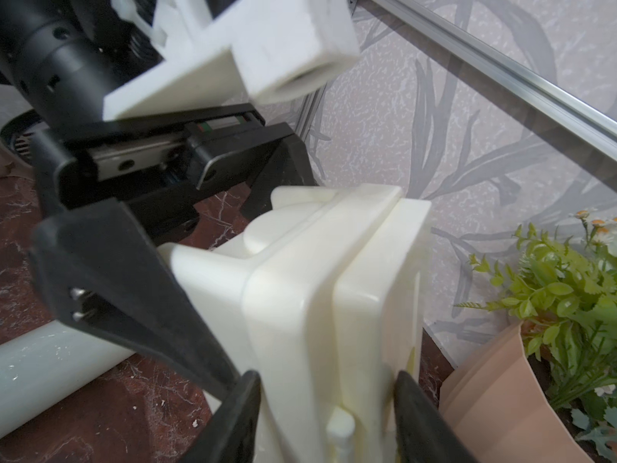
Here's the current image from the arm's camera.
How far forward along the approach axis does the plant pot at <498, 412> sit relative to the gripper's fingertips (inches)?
5.1 in
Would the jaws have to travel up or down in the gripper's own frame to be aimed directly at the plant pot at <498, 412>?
down
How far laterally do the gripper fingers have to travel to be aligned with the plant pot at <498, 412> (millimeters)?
210 mm to the right
